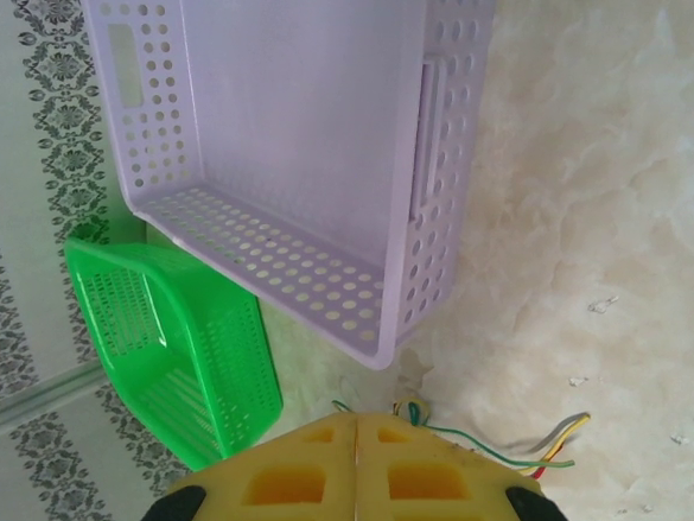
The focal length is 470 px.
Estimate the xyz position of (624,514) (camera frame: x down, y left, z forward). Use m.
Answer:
(0.150, -0.164, 0.271)

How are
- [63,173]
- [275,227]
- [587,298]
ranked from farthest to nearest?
1. [63,173]
2. [275,227]
3. [587,298]

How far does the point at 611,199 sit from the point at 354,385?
279 mm

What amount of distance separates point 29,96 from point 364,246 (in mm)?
409

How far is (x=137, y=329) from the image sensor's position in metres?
0.728

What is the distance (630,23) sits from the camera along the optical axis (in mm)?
192

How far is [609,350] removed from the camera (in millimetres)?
246

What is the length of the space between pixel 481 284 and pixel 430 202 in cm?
8.2

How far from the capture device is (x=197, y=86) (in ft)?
1.449

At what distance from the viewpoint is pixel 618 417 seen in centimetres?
25.4

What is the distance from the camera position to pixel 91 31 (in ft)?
1.247

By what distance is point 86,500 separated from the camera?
73.5cm

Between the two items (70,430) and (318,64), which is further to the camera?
(70,430)

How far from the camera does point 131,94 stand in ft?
1.371

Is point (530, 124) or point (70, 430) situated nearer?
point (530, 124)

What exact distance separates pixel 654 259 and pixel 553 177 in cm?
6.1

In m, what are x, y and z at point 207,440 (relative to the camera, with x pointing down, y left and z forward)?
(0.220, 0.170, 0.569)

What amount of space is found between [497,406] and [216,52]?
0.363 metres

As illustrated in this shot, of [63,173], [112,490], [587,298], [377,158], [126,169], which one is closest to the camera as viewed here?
[587,298]

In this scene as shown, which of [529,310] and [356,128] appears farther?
[356,128]

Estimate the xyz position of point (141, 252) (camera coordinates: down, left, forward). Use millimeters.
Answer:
(-10, 238, 543)

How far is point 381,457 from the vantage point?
2.83 inches

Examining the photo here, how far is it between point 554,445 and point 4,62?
58.3cm
